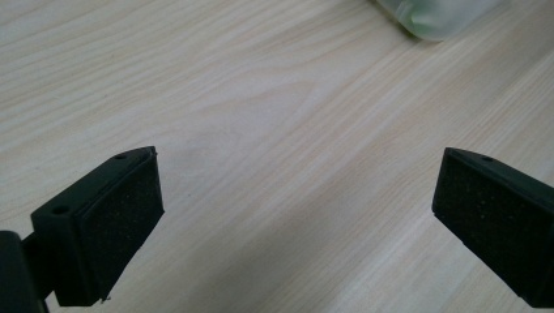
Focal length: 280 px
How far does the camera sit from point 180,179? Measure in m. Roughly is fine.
0.14 meters
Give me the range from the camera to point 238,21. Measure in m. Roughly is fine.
0.18 meters
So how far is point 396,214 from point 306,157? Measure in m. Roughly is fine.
0.06 meters
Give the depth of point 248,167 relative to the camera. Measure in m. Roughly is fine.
0.15 meters
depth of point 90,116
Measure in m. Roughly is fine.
0.14 meters
